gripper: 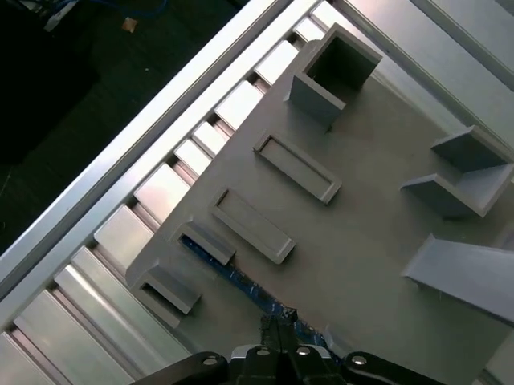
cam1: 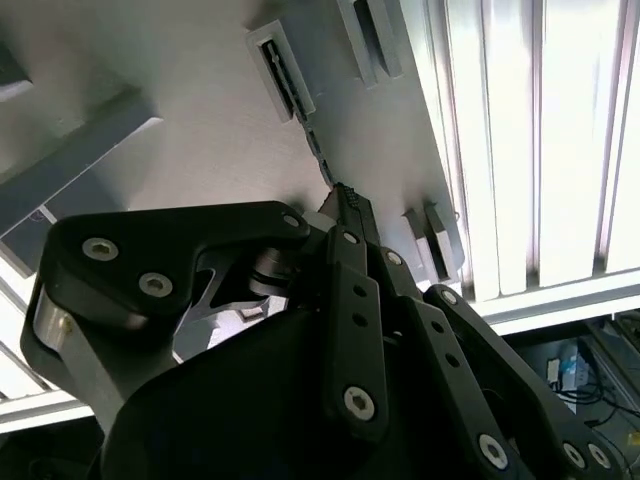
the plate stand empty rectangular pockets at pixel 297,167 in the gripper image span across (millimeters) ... 18
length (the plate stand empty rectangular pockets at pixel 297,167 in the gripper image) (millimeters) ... 56
